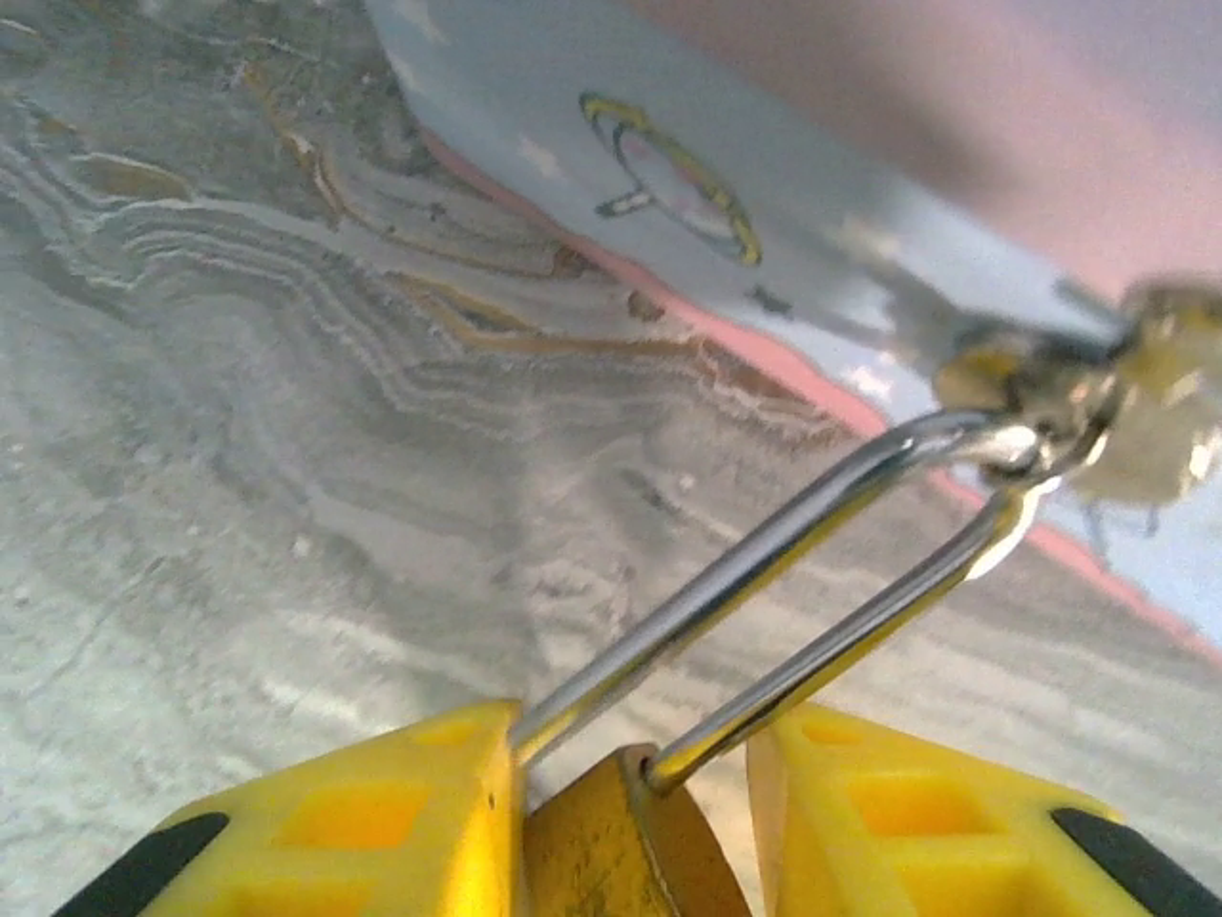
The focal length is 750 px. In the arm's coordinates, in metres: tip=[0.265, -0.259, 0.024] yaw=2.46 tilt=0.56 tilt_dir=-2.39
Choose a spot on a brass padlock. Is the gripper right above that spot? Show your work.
Brass padlock: at (615, 853)
Spot straight below the gripper: (630, 741)
Gap right in the picture ≈ -0.003 m
Gap up in the picture ≈ -0.008 m
Picture right, in the arm's axes = (cos(yaw), sin(yaw)) = (cos(2.46), sin(2.46)) = (-0.777, 0.630)
Picture up, in the arm's axes = (-sin(yaw), cos(yaw)) = (-0.630, -0.777)
Move = gap right * picture right + gap up * picture up = -0.003 * (-0.777, 0.630) + (-0.008) * (-0.630, -0.777) = (0.007, 0.004) m
New position = tip + move = (0.265, -0.259) + (0.007, 0.004) = (0.272, -0.255) m
Length of the move = sqrt(0.007^2 + 0.004^2) = 0.008 m
Lined up (within 0.02 m)? 0.008 < 0.02, so yes
